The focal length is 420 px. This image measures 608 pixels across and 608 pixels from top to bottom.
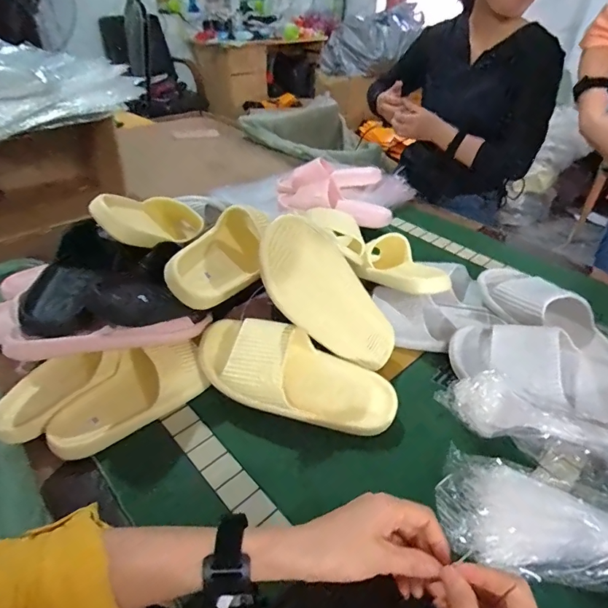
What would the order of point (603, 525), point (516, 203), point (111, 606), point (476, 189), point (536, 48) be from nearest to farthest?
point (111, 606), point (603, 525), point (536, 48), point (476, 189), point (516, 203)

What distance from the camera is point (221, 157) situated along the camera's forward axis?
1.394 metres

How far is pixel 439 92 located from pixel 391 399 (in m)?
0.967

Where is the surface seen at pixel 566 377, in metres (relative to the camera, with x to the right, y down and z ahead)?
(0.347, 0.097, 0.558)

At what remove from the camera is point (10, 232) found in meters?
0.879

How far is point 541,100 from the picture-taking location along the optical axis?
1.033 metres

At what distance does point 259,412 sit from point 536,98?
3.359ft

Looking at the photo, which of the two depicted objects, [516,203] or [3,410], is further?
[516,203]

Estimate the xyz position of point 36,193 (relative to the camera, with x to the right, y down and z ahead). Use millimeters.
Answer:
(-699, -288, 1101)

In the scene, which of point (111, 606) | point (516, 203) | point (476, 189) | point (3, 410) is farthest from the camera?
point (516, 203)

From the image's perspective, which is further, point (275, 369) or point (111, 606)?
point (275, 369)

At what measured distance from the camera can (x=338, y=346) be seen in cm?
58.9

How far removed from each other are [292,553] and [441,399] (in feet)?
1.002

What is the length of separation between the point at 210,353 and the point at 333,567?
0.307 meters

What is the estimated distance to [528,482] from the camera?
455 millimetres

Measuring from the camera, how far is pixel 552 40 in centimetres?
96.2

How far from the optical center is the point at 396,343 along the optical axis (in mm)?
644

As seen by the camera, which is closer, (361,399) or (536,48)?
(361,399)

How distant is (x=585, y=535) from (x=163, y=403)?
18.71 inches

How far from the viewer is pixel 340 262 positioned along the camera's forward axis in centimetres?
53.0

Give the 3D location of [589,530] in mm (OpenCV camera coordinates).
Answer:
(277, 220, 409)

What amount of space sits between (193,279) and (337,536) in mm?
346

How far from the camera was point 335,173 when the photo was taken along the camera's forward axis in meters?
1.067
